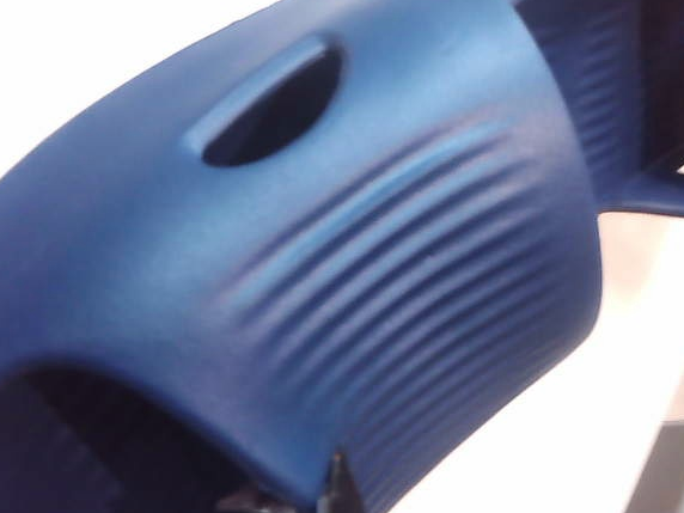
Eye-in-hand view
Input: Say the depth of the point at 620,40.
Output: It's about 15 cm away.
Input: Depth to the point at 579,356, please.
Output: About 26 cm from the camera.
Input: Looking at this photo, what's the depth of the point at 366,145?
Output: Its depth is about 10 cm.
Input: Work out how far the point at 16,328 is from the point at 611,344.
Output: My estimate is 26 cm.
